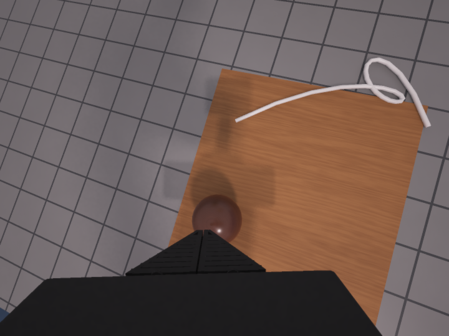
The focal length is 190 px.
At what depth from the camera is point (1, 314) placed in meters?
1.150

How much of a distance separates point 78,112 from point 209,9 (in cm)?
25.5

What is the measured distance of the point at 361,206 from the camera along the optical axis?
0.215 m

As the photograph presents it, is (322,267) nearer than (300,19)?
Yes

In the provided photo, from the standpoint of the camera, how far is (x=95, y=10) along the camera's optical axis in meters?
0.305

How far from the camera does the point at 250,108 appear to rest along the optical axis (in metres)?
0.247

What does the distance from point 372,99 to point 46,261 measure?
0.496 m

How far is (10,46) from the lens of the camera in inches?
12.88

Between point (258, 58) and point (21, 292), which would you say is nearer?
point (258, 58)

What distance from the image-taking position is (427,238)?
0.202 metres

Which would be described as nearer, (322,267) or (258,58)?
(322,267)

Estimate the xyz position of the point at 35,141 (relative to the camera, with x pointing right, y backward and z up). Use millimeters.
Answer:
(-304, -298, 43)

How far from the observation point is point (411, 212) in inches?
8.14

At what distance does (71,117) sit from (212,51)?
0.241 metres

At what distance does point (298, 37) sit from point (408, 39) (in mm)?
129

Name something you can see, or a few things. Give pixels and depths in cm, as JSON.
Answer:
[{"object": "ball", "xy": [218, 217], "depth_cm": 18.4}]

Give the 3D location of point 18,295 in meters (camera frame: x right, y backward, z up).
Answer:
(-0.306, -0.275, -0.190)

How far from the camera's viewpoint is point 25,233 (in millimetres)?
284
